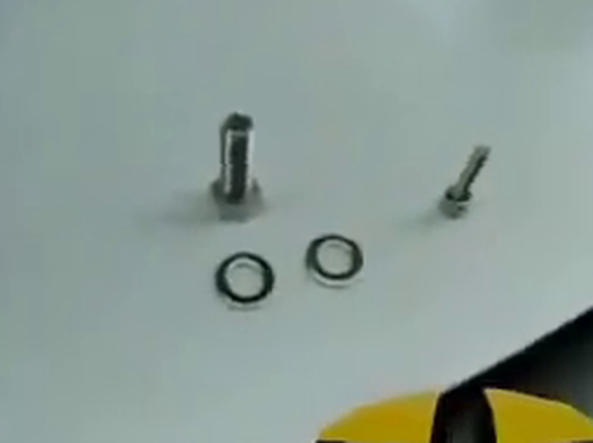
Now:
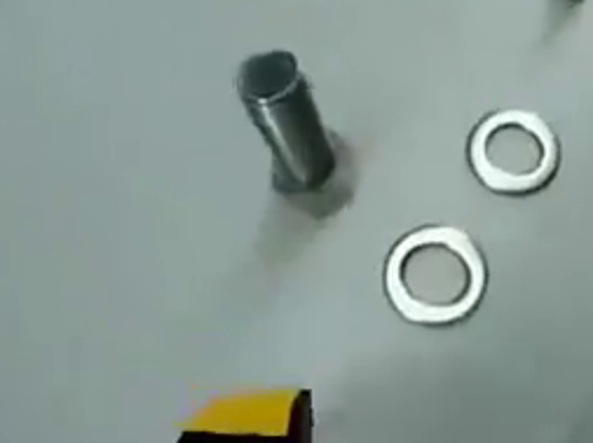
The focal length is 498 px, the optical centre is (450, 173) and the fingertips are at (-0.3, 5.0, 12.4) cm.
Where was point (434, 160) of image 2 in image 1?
[296, 234]
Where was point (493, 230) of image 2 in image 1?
[293, 283]
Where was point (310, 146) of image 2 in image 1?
[235, 173]
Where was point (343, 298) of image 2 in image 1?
[192, 262]
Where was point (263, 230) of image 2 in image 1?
[185, 204]
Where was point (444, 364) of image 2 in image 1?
[211, 323]
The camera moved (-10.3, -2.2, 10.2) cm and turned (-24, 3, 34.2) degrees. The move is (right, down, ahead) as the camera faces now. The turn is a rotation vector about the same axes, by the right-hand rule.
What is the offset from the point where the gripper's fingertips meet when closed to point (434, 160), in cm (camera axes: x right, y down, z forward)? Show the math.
Same point in image 1: (296, 234)
Lens distortion: small
Without the rotation = (296, 234) rotated by (24, -3, -34.2) degrees = (269, 120)
Shift in x = 269 - 434 = -165 px
Pixels from centre = 269 - 450 = -181 px
Depth = (focal length * move right - pixels from centre * move ahead) / shift = (498 * (-10.3) - (-181) * 10.2) / (-165) = (-5129.4 - (-1846.2)) / (-165) = -3283.2 / (-165) = 19.9 cm
Right of the camera = (x - centre x) * depth / focal length = (434 - 450) * 19.9 / 498 = -0.6 cm
Down from the camera = (y - centre y) * depth / focal length = (160 - 173) * 19.9 / 498 = -0.5 cm
Offset = (right, down, depth) - fingertips = (-0.6, -0.5, 19.9) - (-0.3, 5.0, 12.4) = (-0.3, -5.5, 7.5) cm
Is that point where the fingertips would close? no
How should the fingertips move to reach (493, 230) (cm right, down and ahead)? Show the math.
Same point in image 1: (293, 283)
Lens distortion: small
Without the rotation = (293, 283) rotated by (24, -3, -34.2) degrees = (299, 160)
Shift in x = 299 - 493 = -194 px
Pixels from centre = 299 - 450 = -151 px
Depth = (focal length * move right - pixels from centre * move ahead) / shift = (498 * (-10.3) - (-151) * 10.2) / (-194) = (-5129.4 - (-1540.2)) / (-194) = -3589.2 / (-194) = 18.5 cm
Right of the camera = (x - centre x) * depth / focal length = (493 - 450) * 18.5 / 498 = 1.6 cm
Down from the camera = (y - centre y) * depth / focal length = (230 - 173) * 18.5 / 498 = 2.1 cm
Offset = (right, down, depth) - fingertips = (1.6, 2.1, 18.5) - (-0.3, 5.0, 12.4) = (1.9, -2.9, 6.1) cm
Is that point where the fingertips would close? no
